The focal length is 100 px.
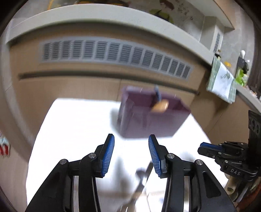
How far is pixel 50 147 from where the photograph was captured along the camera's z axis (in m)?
0.16

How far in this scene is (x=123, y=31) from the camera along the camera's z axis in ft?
0.74

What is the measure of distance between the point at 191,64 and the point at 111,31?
331mm

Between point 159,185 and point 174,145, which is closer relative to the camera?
point 159,185

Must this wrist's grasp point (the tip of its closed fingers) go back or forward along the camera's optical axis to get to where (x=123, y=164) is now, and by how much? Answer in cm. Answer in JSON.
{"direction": "forward", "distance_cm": 6.4}

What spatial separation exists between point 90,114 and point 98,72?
135mm

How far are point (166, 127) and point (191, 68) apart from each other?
0.973 feet

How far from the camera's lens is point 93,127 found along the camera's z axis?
0.25 meters

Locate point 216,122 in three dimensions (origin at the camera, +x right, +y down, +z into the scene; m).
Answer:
(0.755, 0.107, 0.634)

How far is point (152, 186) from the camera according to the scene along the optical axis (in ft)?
0.53

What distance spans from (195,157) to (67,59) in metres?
0.50

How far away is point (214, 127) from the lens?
65.9 centimetres

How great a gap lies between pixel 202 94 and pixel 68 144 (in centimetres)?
63.4

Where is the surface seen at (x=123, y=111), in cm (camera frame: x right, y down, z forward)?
(-1.6, 0.3, 21.3)

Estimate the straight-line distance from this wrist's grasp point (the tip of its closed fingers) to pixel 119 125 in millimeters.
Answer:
156

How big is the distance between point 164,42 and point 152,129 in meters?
0.28

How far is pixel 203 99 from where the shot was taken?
0.49 metres

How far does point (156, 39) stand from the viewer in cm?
25.4

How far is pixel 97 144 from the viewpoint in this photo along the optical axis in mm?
216

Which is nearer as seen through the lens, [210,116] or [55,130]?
[55,130]

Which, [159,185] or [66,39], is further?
[66,39]

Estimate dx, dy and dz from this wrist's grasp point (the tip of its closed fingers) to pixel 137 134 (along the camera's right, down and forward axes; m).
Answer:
(0.016, 0.024, 0.111)

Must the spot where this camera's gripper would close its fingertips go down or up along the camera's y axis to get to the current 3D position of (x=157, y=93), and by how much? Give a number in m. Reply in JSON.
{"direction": "up", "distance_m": 0.078}

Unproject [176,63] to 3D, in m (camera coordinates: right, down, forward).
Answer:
(0.170, -0.177, 0.319)

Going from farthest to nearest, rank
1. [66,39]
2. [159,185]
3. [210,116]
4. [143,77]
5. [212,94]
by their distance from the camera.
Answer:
[210,116]
[212,94]
[143,77]
[66,39]
[159,185]

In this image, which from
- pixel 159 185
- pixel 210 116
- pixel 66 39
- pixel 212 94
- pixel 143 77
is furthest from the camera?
pixel 210 116

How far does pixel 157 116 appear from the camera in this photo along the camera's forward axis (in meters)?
0.21
